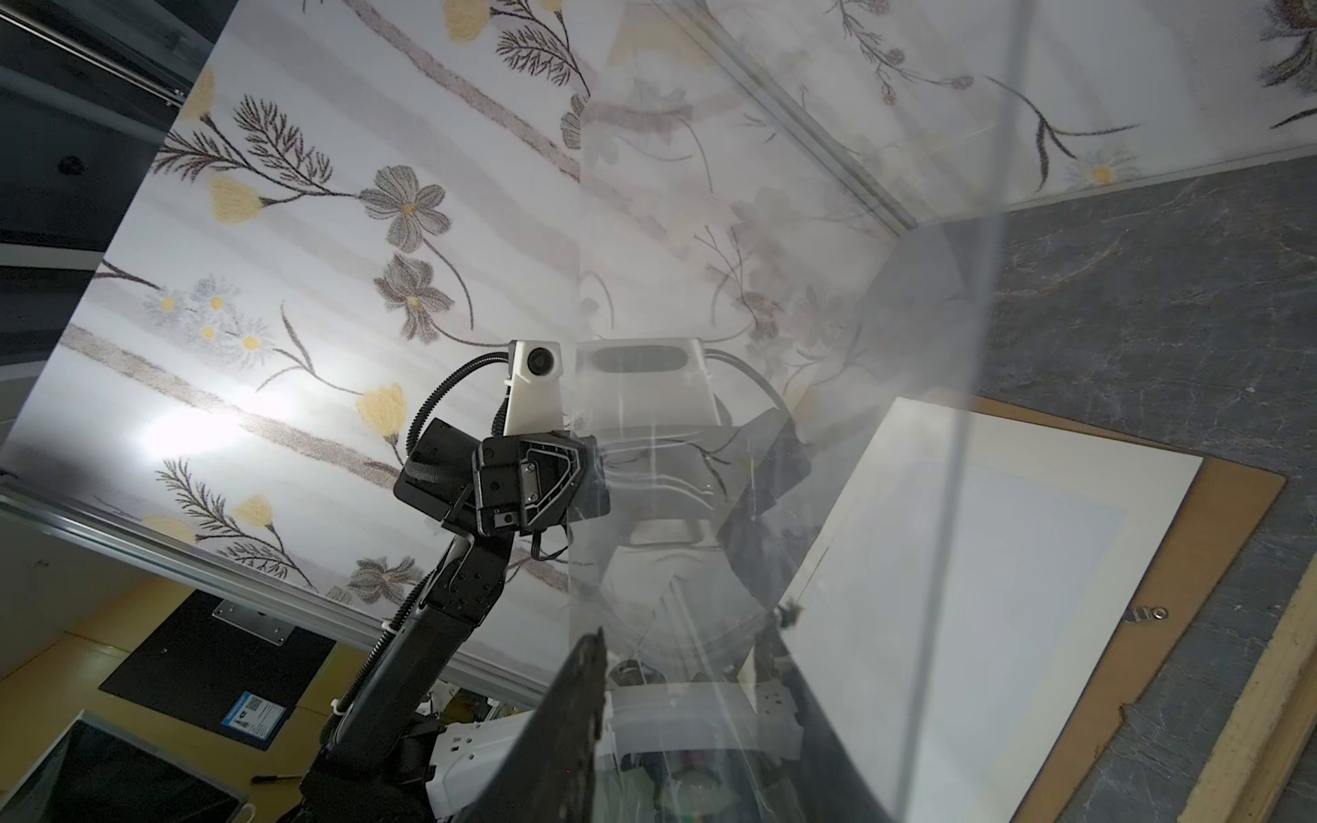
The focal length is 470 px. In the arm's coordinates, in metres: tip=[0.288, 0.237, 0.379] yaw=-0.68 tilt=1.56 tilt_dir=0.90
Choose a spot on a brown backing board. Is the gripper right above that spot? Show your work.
Brown backing board: at (1187, 581)
Going straight down, the gripper lands: below the image
Offset right in the image ≈ 0.082 m
Offset up in the image ≈ 0.155 m
Image right, in the arm's axes = (cos(yaw), sin(yaw)) = (cos(-0.68), sin(-0.68)) = (0.778, -0.629)
Image up, in the arm's axes = (-sin(yaw), cos(yaw)) = (0.629, 0.778)
Move = offset right * image right + offset up * image up = 0.082 * (0.778, -0.629) + 0.155 * (0.629, 0.778) = (0.161, 0.069) m
New position = tip + move = (0.288, 0.237) + (0.161, 0.069) = (0.449, 0.306) m
Length of the move = sqrt(0.161^2 + 0.069^2) = 0.175 m
Lined up (within 0.02 m)? 0.175 >= 0.02, so no
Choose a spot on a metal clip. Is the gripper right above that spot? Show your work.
Metal clip: at (1136, 612)
Going straight down, the gripper lands: below the image
Offset right in the image ≈ 0.046 m
Offset up in the image ≈ 0.154 m
Image right, in the arm's axes = (cos(yaw), sin(yaw)) = (cos(-0.68), sin(-0.68)) = (0.778, -0.629)
Image up, in the arm's axes = (-sin(yaw), cos(yaw)) = (0.629, 0.778)
Move = offset right * image right + offset up * image up = 0.046 * (0.778, -0.629) + 0.154 * (0.629, 0.778) = (0.133, 0.091) m
New position = tip + move = (0.288, 0.237) + (0.133, 0.091) = (0.421, 0.328) m
Length of the move = sqrt(0.133^2 + 0.091^2) = 0.161 m
Lined up (within 0.02 m)? 0.161 >= 0.02, so no
